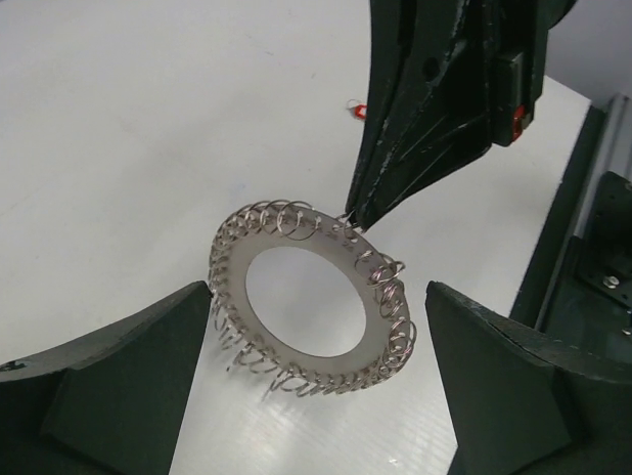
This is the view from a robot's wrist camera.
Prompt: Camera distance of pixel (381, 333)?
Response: About 22.7 centimetres

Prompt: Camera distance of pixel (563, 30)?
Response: About 64.2 centimetres

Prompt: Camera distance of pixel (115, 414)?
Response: About 8.3 centimetres

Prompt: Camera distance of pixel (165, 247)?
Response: About 37.4 centimetres

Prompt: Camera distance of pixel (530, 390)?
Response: About 7.5 centimetres

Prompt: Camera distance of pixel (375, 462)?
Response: About 31.3 centimetres

